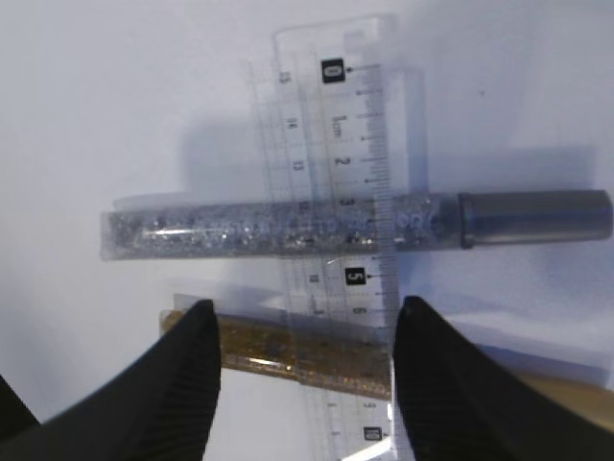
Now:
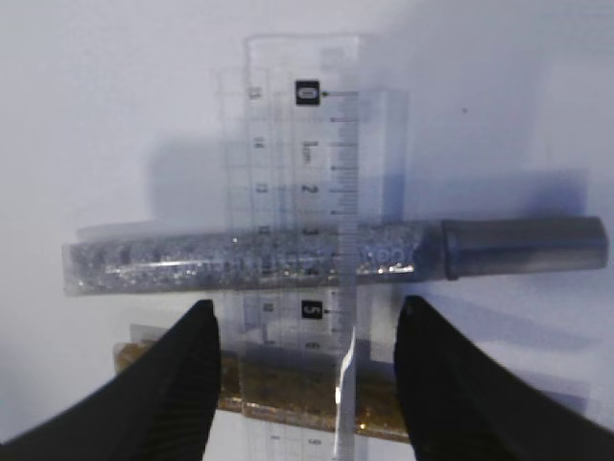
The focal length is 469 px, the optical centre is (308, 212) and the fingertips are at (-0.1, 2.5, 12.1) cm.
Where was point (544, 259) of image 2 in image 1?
[552, 230]
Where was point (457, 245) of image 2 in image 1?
[473, 214]
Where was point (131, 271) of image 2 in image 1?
[166, 236]
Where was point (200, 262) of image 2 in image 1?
[232, 227]
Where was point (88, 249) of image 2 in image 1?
[125, 216]
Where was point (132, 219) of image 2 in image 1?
[168, 190]
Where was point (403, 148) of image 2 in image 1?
[424, 125]
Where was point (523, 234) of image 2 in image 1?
[534, 205]
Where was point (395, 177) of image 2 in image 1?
[418, 151]
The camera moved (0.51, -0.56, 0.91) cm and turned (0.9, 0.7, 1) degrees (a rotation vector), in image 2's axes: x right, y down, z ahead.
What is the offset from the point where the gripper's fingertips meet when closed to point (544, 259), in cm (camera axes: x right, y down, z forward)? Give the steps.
Same point in image 1: (552, 230)
Lens distortion: small
With the camera's turn undone = (552, 230) rotated by (-0.9, -0.7, -1) degrees = (545, 233)
Shift in y = 233 − 259 = -26 px
Pixels from centre = 233 − 212 = 21 px
Depth = (focal length × move down − pixels from centre × move ahead) ÷ shift = (469 × (-0.56) − 21 × 0.91) ÷ (-26) = (-262.64 − 19.11) ÷ (-26) = -281.75 ÷ (-26) = 10.8 cm
Right of the camera = (x − centre x) × depth ÷ focal length = (544 − 308) × 10.8 ÷ 469 = 5.4 cm
Down from the camera = (y − centre y) × depth ÷ focal length = (259 − 212) × 10.8 ÷ 469 = 1.1 cm
Offset = (right, down, depth) − fingertips = (5.4, 1.1, 10.8) − (-0.1, 2.5, 12.1) = (5.5, -1.4, -1.3) cm
If I closed now, would that point be between the fingertips? no
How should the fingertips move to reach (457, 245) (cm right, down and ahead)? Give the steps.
Same point in image 1: (473, 214)
Lens distortion: small
With the camera's turn undone = (473, 214) rotated by (-0.9, -0.7, -1) degrees = (467, 219)
Shift in y = 219 − 245 = -26 px
Pixels from centre = 219 − 212 = 7 px
Depth = (focal length × move down − pixels from centre × move ahead) ÷ shift = (469 × (-0.56) − 7 × 0.91) ÷ (-26) = (-262.64 − 6.37) ÷ (-26) = -269.01 ÷ (-26) = 10.3 cm
Right of the camera = (x − centre x) × depth ÷ focal length = (457 − 308) × 10.3 ÷ 469 = 3.3 cm
Down from the camera = (y − centre y) × depth ÷ focal length = (245 − 212) × 10.3 ÷ 469 = 0.7 cm
Offset = (right, down, depth) − fingertips = (3.3, 0.7, 10.3) − (-0.1, 2.5, 12.1) = (3.4, -1.8, -1.8) cm
If I closed now, would that point be between the fingertips? no
